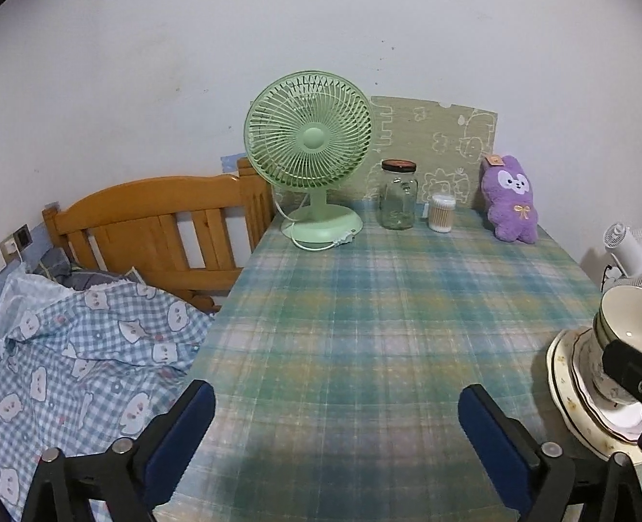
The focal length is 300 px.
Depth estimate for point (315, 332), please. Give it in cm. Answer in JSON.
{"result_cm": 36.2}
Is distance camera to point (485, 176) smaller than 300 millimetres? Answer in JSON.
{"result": false}
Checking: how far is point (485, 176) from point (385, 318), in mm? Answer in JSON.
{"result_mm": 466}
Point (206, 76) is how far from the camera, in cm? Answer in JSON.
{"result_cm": 58.8}
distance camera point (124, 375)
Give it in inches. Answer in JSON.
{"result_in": 20.2}
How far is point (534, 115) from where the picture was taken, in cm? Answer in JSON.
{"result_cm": 54.4}
